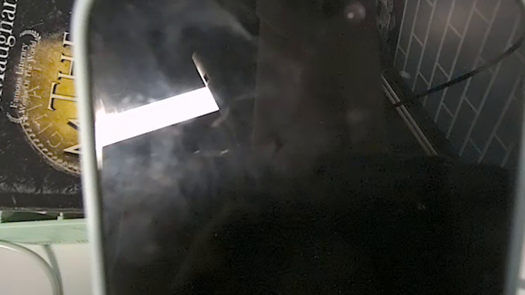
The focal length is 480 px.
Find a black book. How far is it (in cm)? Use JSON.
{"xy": [10, 151], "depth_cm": 28.6}
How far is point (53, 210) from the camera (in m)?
0.300
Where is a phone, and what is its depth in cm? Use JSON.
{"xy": [246, 227], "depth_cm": 8.3}
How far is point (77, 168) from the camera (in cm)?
30.9
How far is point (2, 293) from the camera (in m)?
0.501
